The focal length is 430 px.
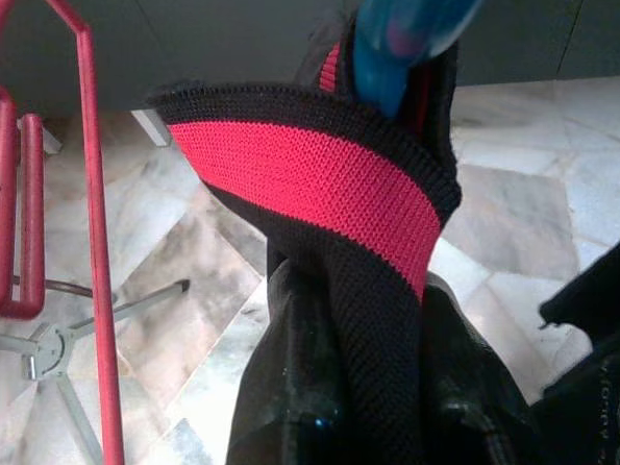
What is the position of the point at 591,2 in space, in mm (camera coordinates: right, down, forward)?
(419, -343, 618)

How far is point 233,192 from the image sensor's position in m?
0.07

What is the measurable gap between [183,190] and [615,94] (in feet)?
3.52

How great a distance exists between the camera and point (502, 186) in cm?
90.5

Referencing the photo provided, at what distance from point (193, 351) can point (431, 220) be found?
34.84 inches

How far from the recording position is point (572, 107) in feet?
3.18

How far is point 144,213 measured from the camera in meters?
1.10

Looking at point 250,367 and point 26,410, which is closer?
point 250,367

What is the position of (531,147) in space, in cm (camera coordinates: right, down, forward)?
(50.1, -19.1, 93.8)

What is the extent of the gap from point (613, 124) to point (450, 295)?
109.7 cm

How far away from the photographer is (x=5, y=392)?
3.036 feet

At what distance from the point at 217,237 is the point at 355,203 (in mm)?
975

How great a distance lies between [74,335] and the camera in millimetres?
663

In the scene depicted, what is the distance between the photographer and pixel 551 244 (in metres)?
0.82

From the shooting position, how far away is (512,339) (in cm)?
74.5

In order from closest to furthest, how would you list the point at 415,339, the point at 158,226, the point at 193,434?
the point at 415,339 < the point at 193,434 < the point at 158,226

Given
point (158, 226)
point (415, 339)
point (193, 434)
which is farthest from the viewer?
point (158, 226)

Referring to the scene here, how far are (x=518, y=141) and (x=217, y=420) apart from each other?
0.88m

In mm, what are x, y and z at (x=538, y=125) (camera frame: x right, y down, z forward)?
(531, -248, 965)

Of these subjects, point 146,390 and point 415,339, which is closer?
point 415,339

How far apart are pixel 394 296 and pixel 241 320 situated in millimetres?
856

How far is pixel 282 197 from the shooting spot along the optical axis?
0.220 feet
